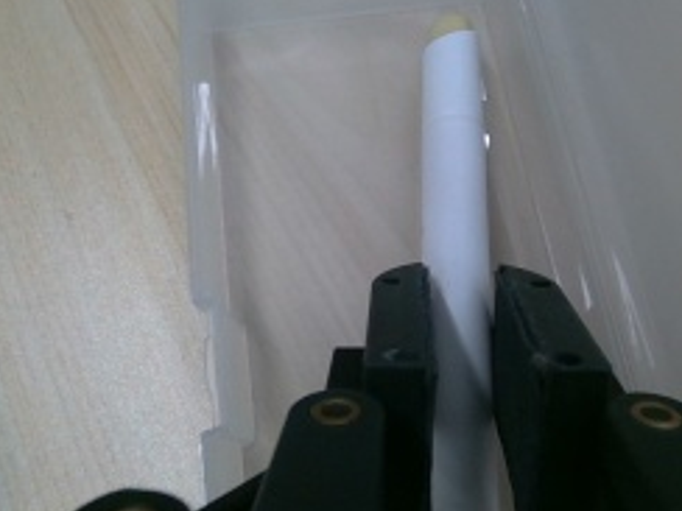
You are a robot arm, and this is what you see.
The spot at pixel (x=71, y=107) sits 6 inches from the camera.
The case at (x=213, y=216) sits 5 inches from the camera.
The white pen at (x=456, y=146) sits 4 inches from the camera.
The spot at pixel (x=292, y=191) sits 5 inches from the camera.
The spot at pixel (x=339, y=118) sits 5 inches from the camera.
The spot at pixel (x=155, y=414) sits 5 inches from the camera.
